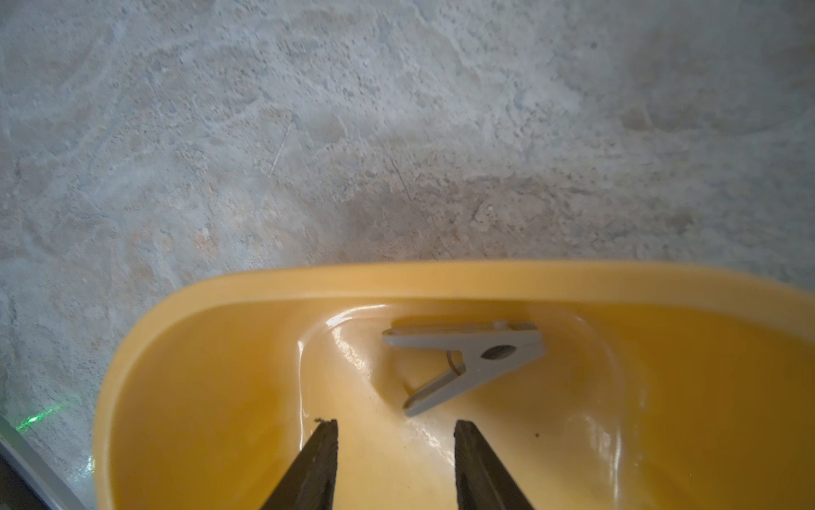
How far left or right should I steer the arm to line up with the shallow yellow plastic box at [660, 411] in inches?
right by 3
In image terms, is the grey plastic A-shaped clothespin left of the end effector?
No
